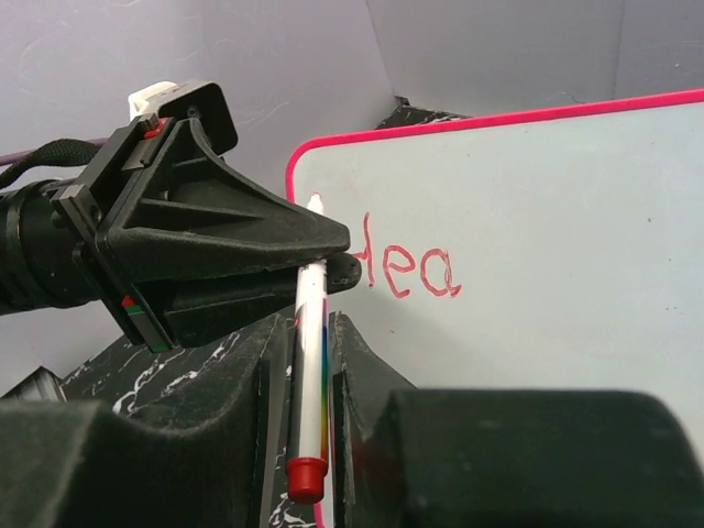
Input: Tell me the distance between the camera and the surface at (539, 174). (in mm)
Output: 252 millimetres
Input: How far off is the surface at (220, 496) from whoever took this picture? (in mm)
Output: 66 millimetres
Input: camera to the surface at (473, 85) distance pls
(in mm)
Output: 755 millimetres
Input: Which has more distance from the camera: the surface at (8, 473) or the surface at (40, 105)?
Output: the surface at (40, 105)
Input: Quick check: how far is the surface at (105, 393) from the surface at (220, 496)? (in mm)
Output: 608 millimetres
